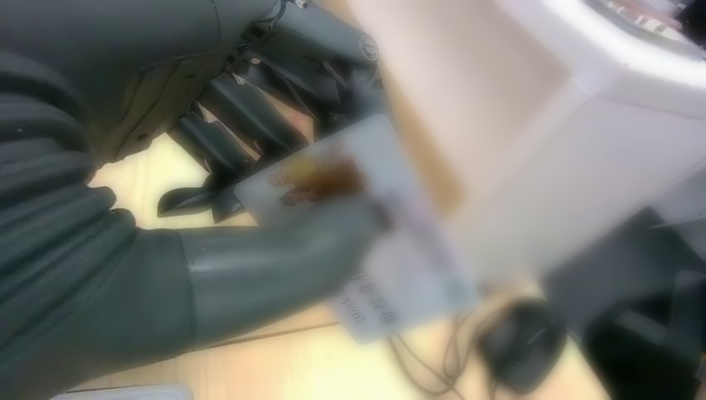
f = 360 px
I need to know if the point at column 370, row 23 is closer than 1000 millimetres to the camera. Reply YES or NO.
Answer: YES
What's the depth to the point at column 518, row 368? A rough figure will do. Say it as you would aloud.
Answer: three hundred millimetres
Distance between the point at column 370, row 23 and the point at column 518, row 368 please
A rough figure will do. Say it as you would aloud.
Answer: five hundred fifty-seven millimetres
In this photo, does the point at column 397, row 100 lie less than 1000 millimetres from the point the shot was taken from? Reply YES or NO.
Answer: YES
